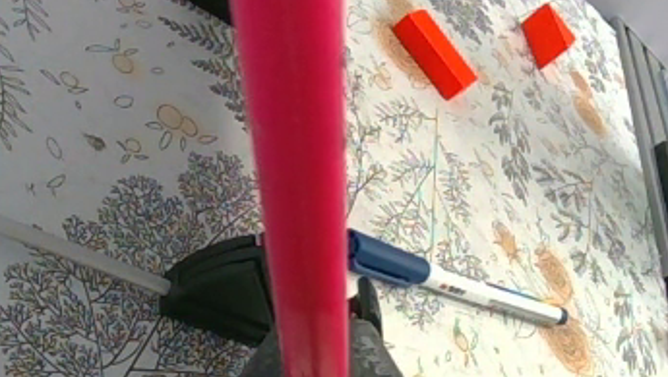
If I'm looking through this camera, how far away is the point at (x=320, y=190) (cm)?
Approximately 6 cm
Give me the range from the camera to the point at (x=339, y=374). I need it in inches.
Approximately 3 in
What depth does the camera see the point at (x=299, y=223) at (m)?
Approximately 0.07 m
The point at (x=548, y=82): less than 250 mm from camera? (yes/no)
No
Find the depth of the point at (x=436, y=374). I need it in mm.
Approximately 312 mm
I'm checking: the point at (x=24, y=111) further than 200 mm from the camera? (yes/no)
Yes
